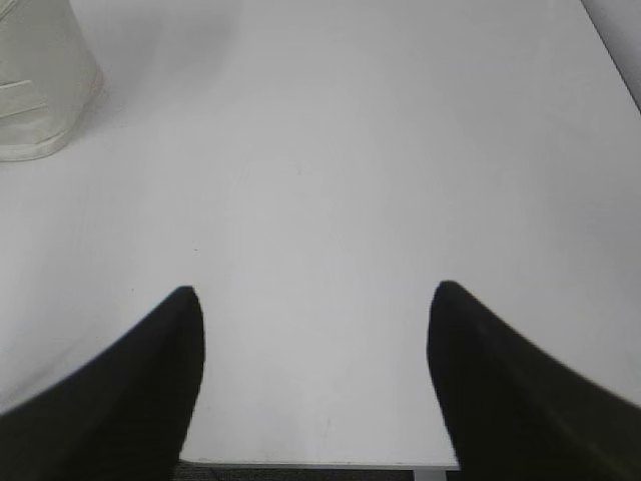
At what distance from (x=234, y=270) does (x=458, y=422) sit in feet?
0.83

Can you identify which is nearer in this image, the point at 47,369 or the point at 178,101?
the point at 47,369

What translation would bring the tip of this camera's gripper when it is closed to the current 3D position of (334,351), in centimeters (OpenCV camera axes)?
(0.8, 5.5, 18.5)

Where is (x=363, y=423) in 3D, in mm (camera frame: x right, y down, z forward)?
(23, 115, 281)

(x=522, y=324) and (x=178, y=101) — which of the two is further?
(x=178, y=101)

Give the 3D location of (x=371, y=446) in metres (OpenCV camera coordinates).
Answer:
(0.027, 0.124, 0.275)

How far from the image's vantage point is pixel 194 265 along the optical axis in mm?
343

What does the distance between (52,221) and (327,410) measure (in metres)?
0.24

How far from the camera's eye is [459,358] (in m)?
0.10

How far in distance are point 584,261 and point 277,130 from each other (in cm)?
25.1

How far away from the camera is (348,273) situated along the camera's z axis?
0.34m

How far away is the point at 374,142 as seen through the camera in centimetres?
40.2

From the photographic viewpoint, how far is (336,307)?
32.2cm

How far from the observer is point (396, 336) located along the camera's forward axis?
31.0 centimetres

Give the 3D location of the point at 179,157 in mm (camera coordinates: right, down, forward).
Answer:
(-116, -52, 400)

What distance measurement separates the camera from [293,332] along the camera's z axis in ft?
1.03

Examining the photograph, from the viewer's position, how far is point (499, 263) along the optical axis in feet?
1.10

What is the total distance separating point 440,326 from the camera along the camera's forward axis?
111mm

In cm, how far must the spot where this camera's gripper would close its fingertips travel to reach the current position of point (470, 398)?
4.0

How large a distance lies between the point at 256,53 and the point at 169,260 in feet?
0.76

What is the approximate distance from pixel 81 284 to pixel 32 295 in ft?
0.10

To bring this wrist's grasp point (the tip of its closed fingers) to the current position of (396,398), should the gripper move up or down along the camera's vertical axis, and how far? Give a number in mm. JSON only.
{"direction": "down", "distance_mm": 77}

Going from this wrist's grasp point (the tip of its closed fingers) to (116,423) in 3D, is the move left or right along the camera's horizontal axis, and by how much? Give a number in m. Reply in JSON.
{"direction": "left", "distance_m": 0.029}

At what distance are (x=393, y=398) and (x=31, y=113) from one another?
0.32 metres
